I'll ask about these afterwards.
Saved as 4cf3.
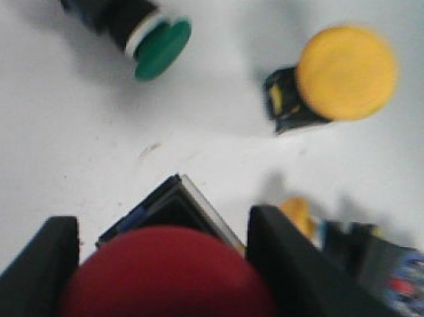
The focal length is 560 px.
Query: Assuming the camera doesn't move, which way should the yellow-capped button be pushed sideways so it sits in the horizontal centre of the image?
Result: Left
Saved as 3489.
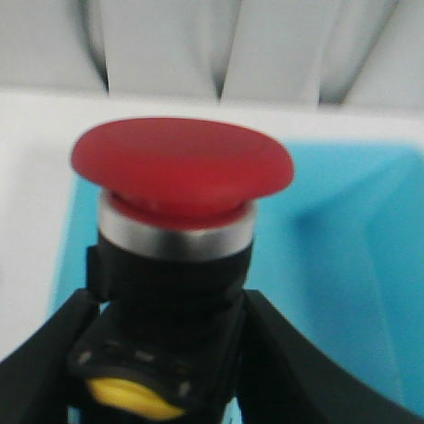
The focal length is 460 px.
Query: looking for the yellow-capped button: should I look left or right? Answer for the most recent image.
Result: Left
